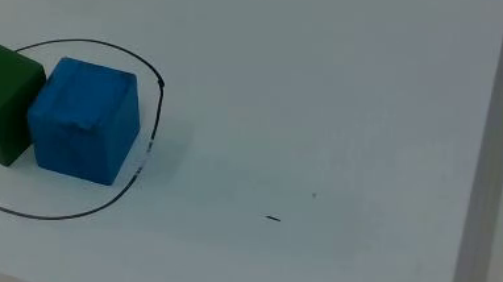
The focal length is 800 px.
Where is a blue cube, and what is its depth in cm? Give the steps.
Position in the image: (84, 112)
Edge pixels: (68, 175), (98, 65)
Size in pixels = √((98 - 68)² + (175 - 65)²) = 114 px
True size ≈ 6.8 cm
Depth = focal length × true size / size in pixels = 800 × 6.8 / 114 = 47.7 cm
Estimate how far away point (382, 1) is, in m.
0.598
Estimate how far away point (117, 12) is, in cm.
59.2
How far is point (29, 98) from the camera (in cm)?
47.4
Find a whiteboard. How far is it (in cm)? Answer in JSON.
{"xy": [286, 233], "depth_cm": 46.1}
